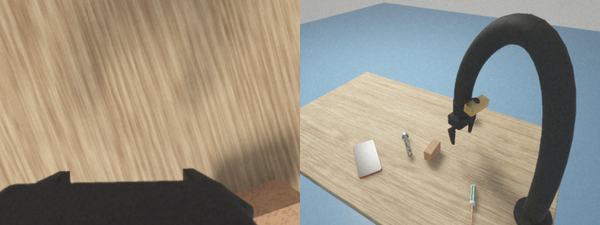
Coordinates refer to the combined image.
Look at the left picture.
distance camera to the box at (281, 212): 16.9 cm
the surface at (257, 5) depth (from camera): 19.4 cm
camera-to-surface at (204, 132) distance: 20.1 cm
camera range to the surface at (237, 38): 19.5 cm
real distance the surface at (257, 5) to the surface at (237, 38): 2.6 cm
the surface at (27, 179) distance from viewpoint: 20.1 cm
